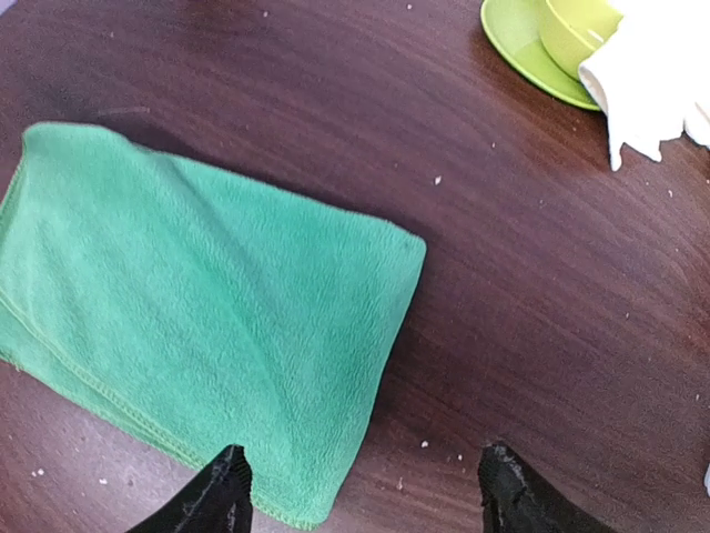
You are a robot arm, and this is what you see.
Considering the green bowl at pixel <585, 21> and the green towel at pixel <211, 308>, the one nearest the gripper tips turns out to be the green towel.
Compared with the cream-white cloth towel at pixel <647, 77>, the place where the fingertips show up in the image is lower.
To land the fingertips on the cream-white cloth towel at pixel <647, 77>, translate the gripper 210mm to the right, 134mm up and 175mm forward.
